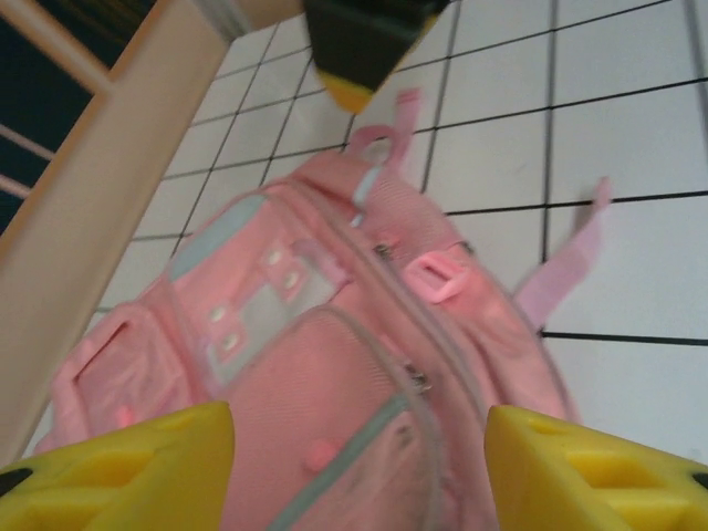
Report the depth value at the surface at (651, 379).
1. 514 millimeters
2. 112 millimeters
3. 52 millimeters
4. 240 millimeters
4. 240 millimeters
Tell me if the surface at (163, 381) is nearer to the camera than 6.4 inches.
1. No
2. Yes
1. No
